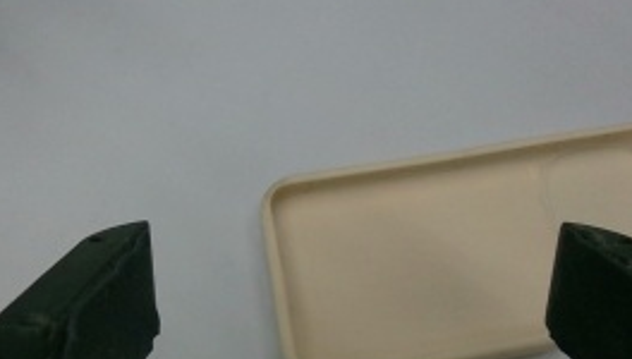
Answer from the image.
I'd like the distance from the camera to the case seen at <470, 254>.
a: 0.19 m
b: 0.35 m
a
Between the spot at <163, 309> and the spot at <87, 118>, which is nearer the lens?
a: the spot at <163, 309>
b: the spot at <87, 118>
a
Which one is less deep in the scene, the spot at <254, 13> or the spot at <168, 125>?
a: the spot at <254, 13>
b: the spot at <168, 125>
b
